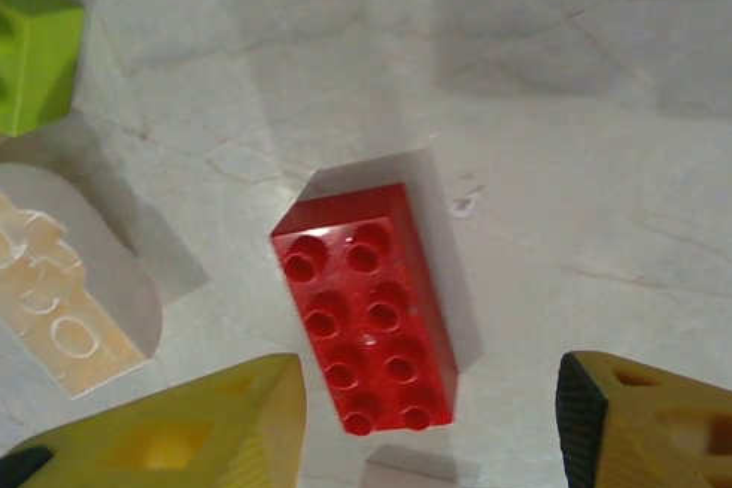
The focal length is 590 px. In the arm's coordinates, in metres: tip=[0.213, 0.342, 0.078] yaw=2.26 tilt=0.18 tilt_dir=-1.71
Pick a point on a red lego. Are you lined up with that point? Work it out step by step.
Red lego: at (366, 303)
Where the gripper would land: (460, 218)
Offset right in the image ≈ -0.022 m
Offset up in the image ≈ -0.014 m
Image right, in the arm's axes = (cos(yaw), sin(yaw)) = (cos(2.26), sin(2.26)) = (-0.636, 0.772)
Image up, in the arm's axes = (-sin(yaw), cos(yaw)) = (-0.772, -0.636)
Move = offset right × image right + offset up × image up = -0.022 × (-0.636, 0.772) + (-0.014) × (-0.772, -0.636) = (0.025, -0.008) m
Goal = tip + move = (0.213, 0.342) + (0.025, -0.008) = (0.238, 0.334) m
Length of the move = √(0.025² + (-0.008)²) = 0.026 m
Lined up (within 0.02 m)? 0.026 ≥ 0.02, so no
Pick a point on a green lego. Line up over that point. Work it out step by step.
Green lego: at (3, 49)
Where the gripper would land: (460, 218)
Offset right in the image ≈ -0.102 m
Offset up in the image ≈ 0.046 m
Image right, in the arm's axes = (cos(yaw), sin(yaw)) = (cos(2.26), sin(2.26)) = (-0.636, 0.772)
Image up, in the arm's axes = (-sin(yaw), cos(yaw)) = (-0.772, -0.636)
Move = offset right × image right + offset up × image up = -0.102 × (-0.636, 0.772) + 0.046 × (-0.772, -0.636) = (0.029, -0.108) m
Goal = tip + move = (0.213, 0.342) + (0.029, -0.108) = (0.242, 0.234) m
Length of the move = √(0.029² + (-0.108)²) = 0.112 m
Lined up already (within 0.02 m)? 0.112 ≥ 0.02, so no
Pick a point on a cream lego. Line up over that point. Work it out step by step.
Cream lego: at (49, 281)
Where the gripper would land: (460, 218)
Offset right in the image ≈ -0.109 m
Offset up in the image ≈ -0.015 m
Image right, in the arm's axes = (cos(yaw), sin(yaw)) = (cos(2.26), sin(2.26)) = (-0.636, 0.772)
Image up, in the arm's axes = (-sin(yaw), cos(yaw)) = (-0.772, -0.636)
Move = offset right × image right + offset up × image up = -0.109 × (-0.636, 0.772) + (-0.015) × (-0.772, -0.636) = (0.081, -0.075) m
Goal = tip + move = (0.213, 0.342) + (0.081, -0.075) = (0.294, 0.267) m
Length of the move = √(0.081² + (-0.075)²) = 0.110 m
Lined up already (within 0.02 m)? 0.110 ≥ 0.02, so no
